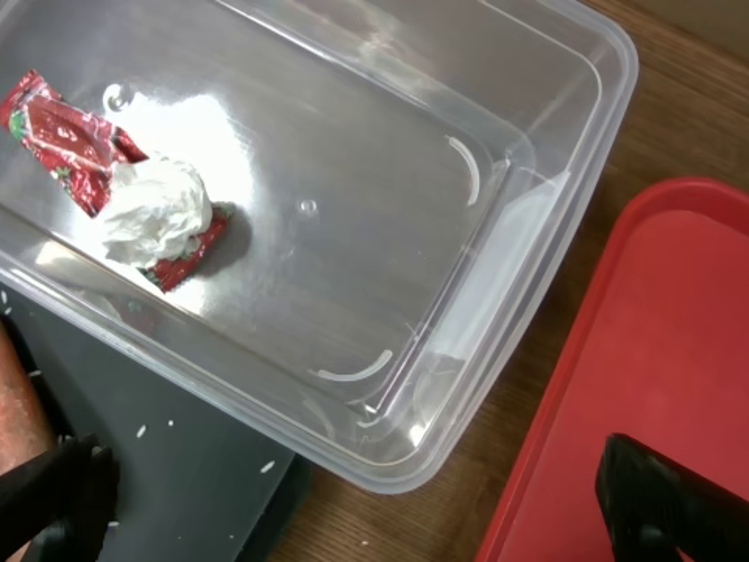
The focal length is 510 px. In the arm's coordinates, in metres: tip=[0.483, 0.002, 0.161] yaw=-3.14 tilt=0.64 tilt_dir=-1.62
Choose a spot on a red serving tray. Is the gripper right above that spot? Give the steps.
Red serving tray: pixel (707, 364)
Where the gripper would land: (340, 407)
Gap right in the picture ≈ 0.196 m
Gap up in the picture ≈ 0.024 m
Picture right, in the arm's axes = (cos(yaw), sin(yaw)) = (cos(-3.14), sin(-3.14)) = (-1.000, -0.002)
Picture up, in the arm's axes = (-sin(yaw), cos(yaw)) = (0.002, -1.000)
Move = gap right · picture right + gap up · picture up = 0.196 · (-1.000, -0.002) + 0.024 · (0.002, -1.000) = (-0.196, -0.024) m
New position = tip + move = (0.483, 0.002) + (-0.196, -0.024) = (0.287, -0.022) m
Length of the move = √((-0.196)² + (-0.024)²) = 0.197 m
Lined up (within 0.02 m)? 0.197 ≥ 0.02, so no
